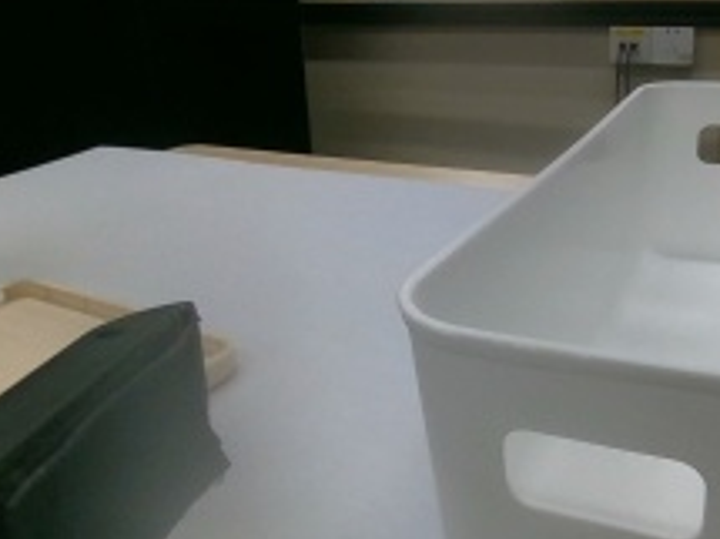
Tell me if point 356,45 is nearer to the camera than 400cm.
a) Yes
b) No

a

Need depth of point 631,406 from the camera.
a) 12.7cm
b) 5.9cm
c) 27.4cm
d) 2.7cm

a

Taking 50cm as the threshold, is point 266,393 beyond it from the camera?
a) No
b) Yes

a

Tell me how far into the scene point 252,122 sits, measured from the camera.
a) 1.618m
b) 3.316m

a

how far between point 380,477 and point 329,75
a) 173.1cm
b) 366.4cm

a

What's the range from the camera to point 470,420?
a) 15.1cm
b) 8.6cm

a

